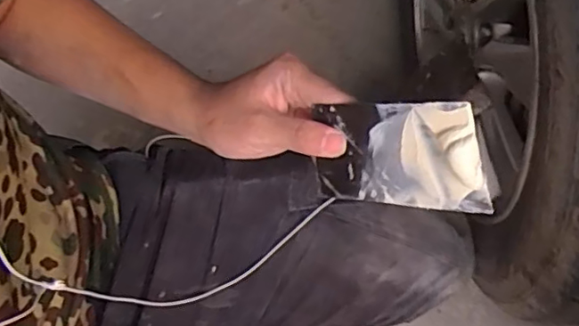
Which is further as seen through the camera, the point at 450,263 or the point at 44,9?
the point at 450,263

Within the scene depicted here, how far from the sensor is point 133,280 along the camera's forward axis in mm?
524

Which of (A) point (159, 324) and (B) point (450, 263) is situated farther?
(B) point (450, 263)

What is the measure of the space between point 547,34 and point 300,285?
0.306 metres

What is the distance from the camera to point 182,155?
602 millimetres

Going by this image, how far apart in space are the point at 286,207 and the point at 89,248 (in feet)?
0.590

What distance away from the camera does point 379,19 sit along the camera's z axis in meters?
1.008

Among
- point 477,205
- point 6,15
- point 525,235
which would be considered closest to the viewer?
point 477,205

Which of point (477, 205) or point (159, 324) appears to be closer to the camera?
point (477, 205)

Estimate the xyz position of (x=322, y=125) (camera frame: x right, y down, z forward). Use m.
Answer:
(0.021, -0.025, 0.386)

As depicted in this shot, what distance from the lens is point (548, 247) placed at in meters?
0.465

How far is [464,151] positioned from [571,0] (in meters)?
0.143

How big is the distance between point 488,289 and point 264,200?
0.276 meters

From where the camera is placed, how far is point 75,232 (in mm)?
478

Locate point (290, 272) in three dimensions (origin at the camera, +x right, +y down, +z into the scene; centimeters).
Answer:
(0.1, 10.3, 55.6)

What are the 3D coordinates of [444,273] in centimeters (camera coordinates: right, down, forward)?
(16.6, 11.8, 63.2)

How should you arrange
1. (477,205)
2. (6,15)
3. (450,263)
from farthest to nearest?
1. (450,263)
2. (6,15)
3. (477,205)

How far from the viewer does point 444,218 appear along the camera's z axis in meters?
0.627

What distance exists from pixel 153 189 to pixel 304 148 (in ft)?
0.689

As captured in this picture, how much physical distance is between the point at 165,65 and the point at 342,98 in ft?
0.490

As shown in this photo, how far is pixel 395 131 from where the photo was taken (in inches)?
14.10

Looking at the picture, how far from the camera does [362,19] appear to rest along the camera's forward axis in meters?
1.016

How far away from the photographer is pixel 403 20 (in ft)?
3.234
